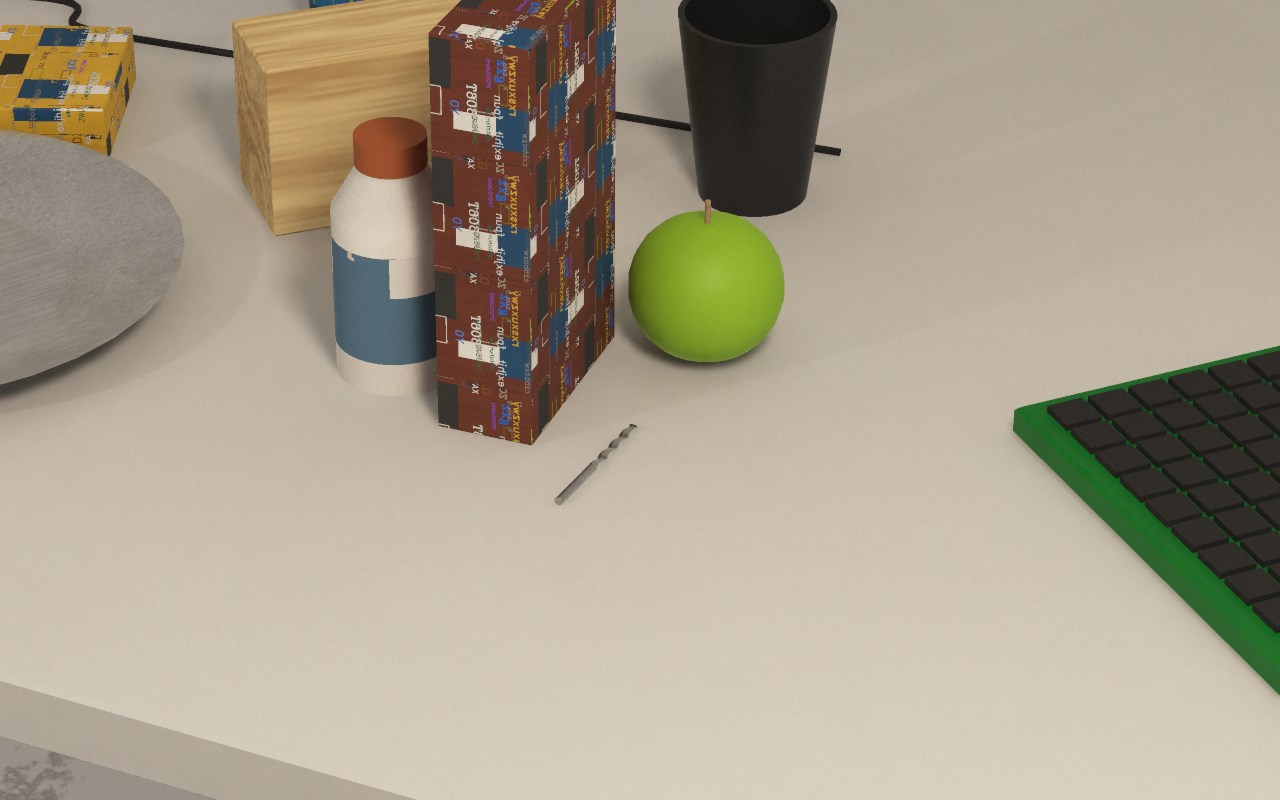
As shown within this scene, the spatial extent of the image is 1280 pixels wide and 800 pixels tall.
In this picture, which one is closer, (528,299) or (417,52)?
(528,299)

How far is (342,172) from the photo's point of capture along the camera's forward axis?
1.535 m

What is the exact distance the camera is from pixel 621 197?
1574 millimetres

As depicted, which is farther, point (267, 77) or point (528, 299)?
point (267, 77)

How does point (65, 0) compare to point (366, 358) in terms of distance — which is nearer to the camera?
point (366, 358)

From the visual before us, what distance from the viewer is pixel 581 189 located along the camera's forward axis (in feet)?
4.554

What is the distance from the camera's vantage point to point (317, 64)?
59.20 inches

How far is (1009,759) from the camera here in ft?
3.997

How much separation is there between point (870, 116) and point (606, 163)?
0.268 meters

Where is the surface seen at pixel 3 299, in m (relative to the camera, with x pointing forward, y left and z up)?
(1.482, 0.274, 0.043)

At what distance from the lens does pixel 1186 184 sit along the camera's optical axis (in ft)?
5.216

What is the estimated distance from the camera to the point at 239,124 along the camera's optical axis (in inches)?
61.61

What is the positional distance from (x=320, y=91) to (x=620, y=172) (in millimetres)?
159

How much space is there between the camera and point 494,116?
1.319 metres

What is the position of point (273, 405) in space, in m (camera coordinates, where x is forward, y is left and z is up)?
(1.417, 0.151, -0.002)

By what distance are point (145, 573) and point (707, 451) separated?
23.4 cm

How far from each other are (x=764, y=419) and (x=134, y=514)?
0.260m

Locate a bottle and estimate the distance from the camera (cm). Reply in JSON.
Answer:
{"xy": [385, 262], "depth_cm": 139.1}
